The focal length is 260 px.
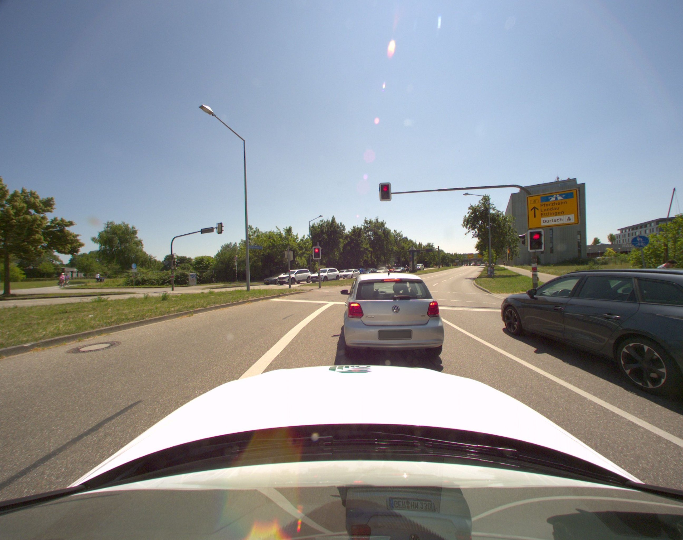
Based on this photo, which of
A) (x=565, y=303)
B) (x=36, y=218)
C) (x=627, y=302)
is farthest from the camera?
(x=36, y=218)

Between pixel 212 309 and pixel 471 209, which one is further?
pixel 471 209

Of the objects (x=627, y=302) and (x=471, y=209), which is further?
(x=471, y=209)

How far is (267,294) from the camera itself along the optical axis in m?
13.8

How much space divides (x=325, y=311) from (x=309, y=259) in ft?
120

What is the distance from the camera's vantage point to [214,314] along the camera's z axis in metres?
9.11

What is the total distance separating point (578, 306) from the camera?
12.9 feet

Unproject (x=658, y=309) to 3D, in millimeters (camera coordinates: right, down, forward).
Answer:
(3582, 470, 2934)

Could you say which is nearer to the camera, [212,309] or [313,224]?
[212,309]

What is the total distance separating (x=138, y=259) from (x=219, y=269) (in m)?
26.5

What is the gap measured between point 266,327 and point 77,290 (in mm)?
33489

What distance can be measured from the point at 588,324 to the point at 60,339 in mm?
9962

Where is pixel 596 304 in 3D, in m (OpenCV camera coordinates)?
(3.62, 0.51, 3.70)

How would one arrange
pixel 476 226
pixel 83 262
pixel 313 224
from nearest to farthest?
pixel 476 226
pixel 313 224
pixel 83 262

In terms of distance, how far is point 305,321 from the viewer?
7.48 metres

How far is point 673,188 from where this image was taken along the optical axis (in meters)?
12.8

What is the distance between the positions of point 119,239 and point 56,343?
55676mm

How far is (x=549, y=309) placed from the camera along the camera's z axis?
4.54 m

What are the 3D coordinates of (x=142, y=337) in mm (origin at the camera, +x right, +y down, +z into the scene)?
(-4803, 1615, 6030)

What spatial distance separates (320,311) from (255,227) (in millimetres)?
30731

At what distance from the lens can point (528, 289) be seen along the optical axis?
5.00 meters

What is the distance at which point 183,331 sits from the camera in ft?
21.4

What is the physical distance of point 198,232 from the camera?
78.2 feet
